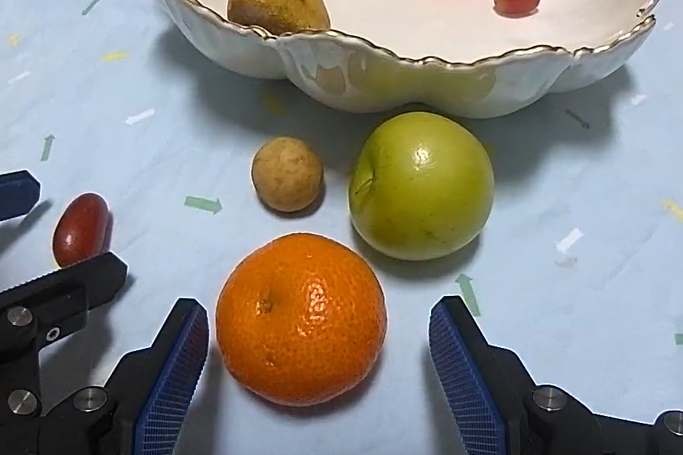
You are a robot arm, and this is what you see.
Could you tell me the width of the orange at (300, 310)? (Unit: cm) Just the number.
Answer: 4.4
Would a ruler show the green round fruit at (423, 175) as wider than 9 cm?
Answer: No
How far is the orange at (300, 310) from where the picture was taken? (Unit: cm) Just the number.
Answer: 11.1
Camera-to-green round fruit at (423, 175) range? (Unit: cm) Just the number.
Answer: 13.2
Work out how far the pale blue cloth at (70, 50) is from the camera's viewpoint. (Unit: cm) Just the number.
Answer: 24.0
